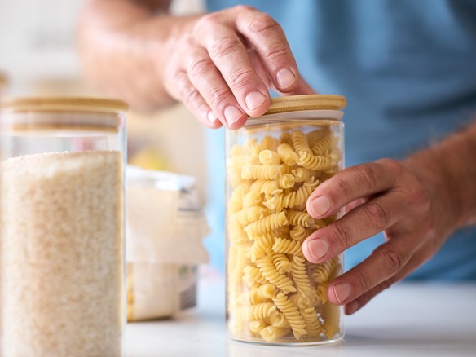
the beige lid located at (63,114) length estimate: 0.10 meters
the glass jar located at (281,222) width (real): 0.09 meters
the glass jar located at (281,222) overall length: 0.21 meters
